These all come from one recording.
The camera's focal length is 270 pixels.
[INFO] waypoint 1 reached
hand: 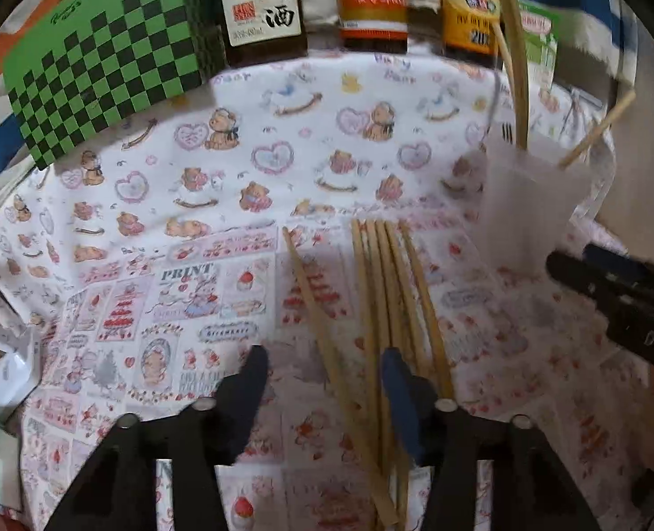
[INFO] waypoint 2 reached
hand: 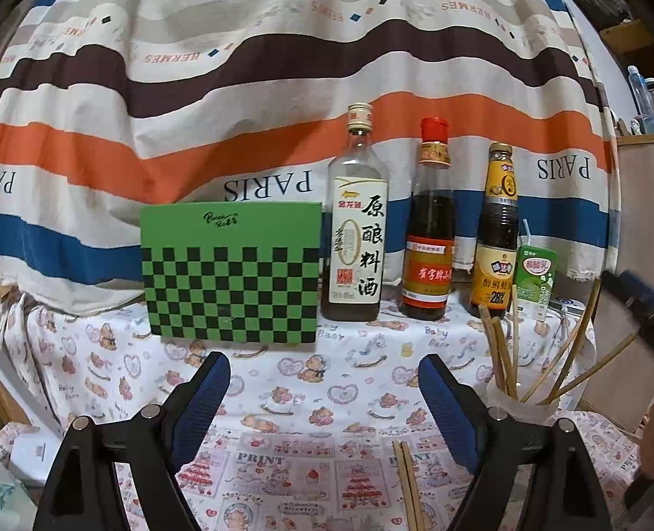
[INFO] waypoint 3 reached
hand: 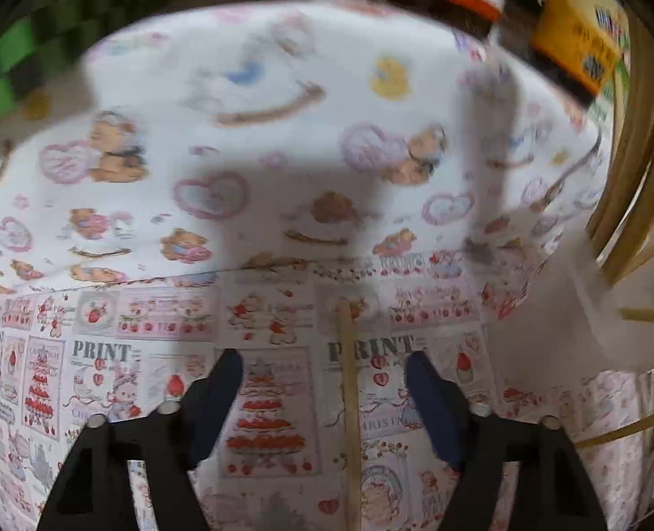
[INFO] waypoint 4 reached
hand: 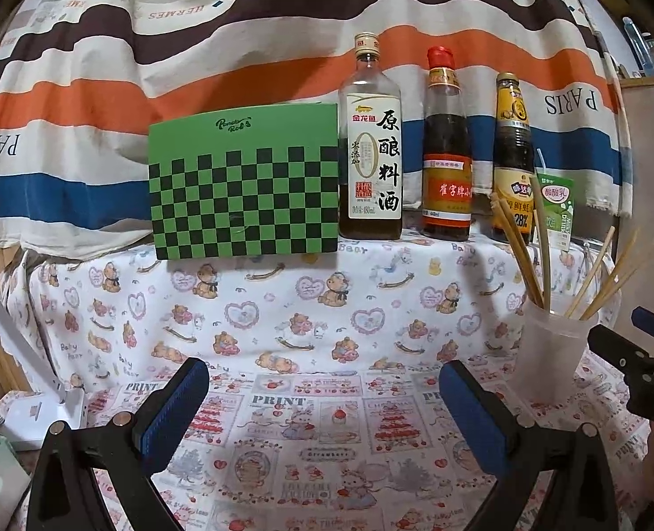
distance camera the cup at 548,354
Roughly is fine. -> 194 millimetres or so.
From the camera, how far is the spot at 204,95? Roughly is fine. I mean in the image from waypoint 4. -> 252 millimetres.
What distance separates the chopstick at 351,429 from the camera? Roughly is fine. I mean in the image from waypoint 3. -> Its depth is about 124 millimetres.
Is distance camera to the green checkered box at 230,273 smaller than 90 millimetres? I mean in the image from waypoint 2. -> No
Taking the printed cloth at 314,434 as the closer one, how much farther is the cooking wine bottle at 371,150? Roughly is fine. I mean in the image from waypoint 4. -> 63 millimetres more distance.
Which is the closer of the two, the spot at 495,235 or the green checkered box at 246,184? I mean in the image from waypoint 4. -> The green checkered box at 246,184 is nearer.
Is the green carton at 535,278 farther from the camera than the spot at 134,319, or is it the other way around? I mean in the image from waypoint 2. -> The green carton at 535,278 is the farther one.
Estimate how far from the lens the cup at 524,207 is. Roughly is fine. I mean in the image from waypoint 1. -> Maybe 158 millimetres.
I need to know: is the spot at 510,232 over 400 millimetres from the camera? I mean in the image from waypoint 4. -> No
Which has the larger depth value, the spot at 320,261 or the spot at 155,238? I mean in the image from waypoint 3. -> The spot at 320,261, I'd say.
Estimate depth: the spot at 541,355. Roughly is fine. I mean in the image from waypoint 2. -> It's 326 millimetres away.
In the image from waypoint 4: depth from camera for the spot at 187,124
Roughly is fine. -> It's roughly 194 millimetres from the lens.
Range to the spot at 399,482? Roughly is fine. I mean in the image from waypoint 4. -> Roughly 148 millimetres from the viewpoint.
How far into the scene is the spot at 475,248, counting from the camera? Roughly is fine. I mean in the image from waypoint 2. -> Roughly 343 millimetres from the viewpoint.
